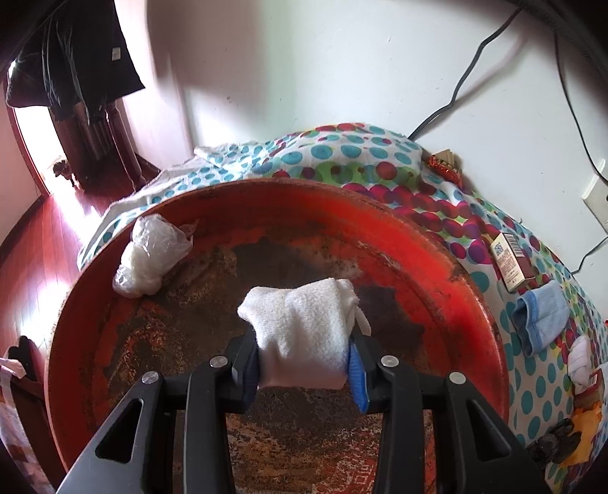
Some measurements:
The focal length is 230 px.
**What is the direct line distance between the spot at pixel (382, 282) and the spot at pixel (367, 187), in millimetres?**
123 mm

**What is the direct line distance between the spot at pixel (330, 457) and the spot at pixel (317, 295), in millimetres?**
106 mm

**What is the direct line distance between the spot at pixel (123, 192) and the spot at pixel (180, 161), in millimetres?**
679 mm

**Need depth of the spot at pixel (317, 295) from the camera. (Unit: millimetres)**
111 mm

